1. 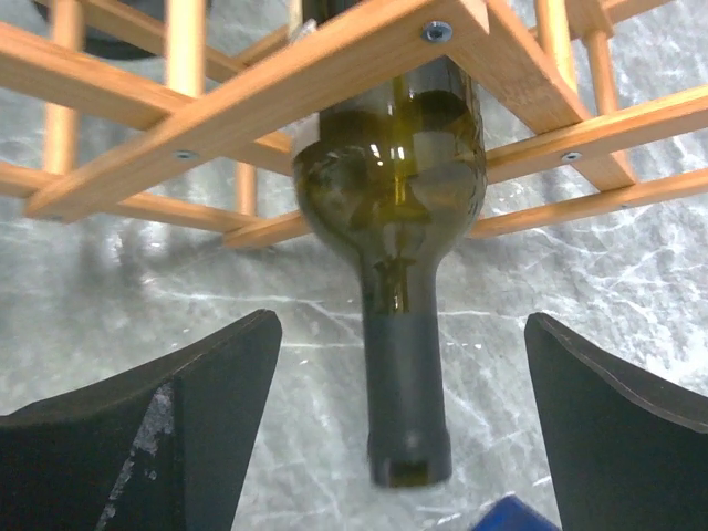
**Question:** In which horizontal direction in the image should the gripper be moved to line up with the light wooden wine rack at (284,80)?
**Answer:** left

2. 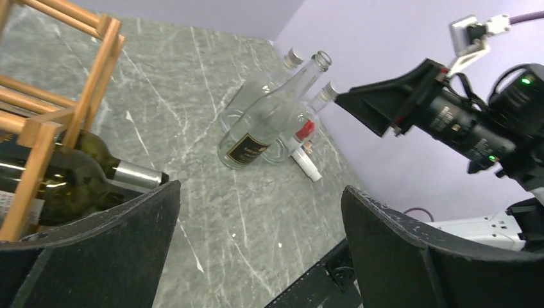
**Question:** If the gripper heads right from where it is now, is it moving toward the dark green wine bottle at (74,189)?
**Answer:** No

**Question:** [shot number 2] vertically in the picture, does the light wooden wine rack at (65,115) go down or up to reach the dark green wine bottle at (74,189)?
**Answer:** down

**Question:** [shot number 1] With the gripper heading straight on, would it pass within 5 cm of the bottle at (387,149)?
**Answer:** Yes

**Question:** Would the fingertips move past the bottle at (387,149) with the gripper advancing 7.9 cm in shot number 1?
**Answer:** Yes

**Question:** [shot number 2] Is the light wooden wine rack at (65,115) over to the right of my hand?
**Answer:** No

